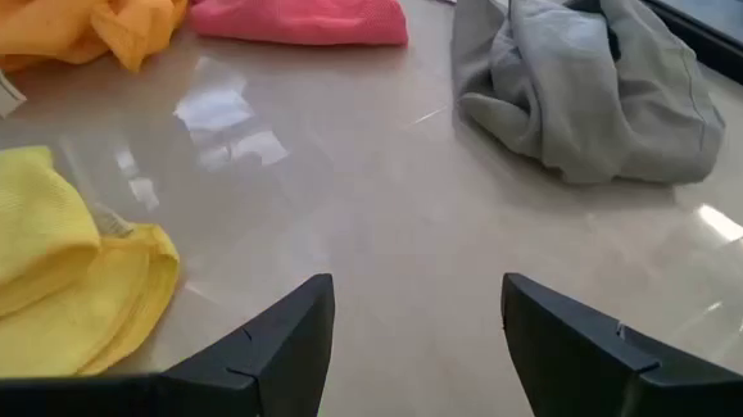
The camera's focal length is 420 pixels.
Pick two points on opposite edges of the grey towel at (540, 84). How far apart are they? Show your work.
Actual span ≈ 15.9 cm
Endpoints: (453, 83), (703, 86)
Apparent span = √((703 − 453)² + (86 − 83)²) = 250 px
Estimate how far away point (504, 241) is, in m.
0.22
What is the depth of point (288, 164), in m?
0.24
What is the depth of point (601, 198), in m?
0.24
